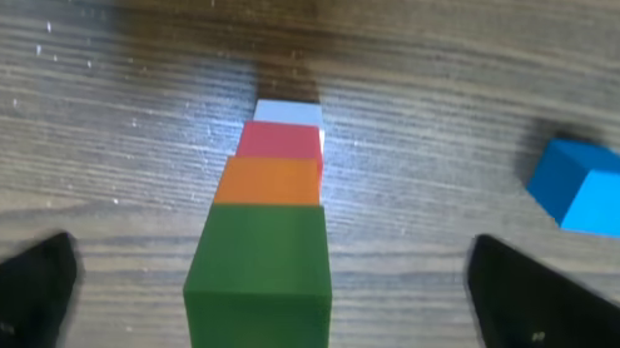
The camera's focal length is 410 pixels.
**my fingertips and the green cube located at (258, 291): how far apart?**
Roughly 2.5 centimetres.

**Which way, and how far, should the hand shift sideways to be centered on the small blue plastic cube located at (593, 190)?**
Right by 11.5 centimetres.

